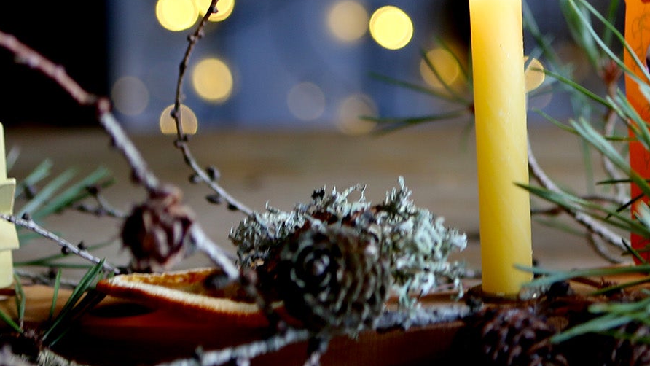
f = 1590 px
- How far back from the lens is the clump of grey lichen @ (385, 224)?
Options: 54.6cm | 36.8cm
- 36.8cm
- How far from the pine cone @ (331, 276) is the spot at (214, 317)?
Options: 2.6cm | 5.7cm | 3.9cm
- 3.9cm
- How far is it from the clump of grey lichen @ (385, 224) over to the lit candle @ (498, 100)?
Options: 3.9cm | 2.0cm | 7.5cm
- 3.9cm
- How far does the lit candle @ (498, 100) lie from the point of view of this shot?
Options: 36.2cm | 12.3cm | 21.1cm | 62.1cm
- 36.2cm
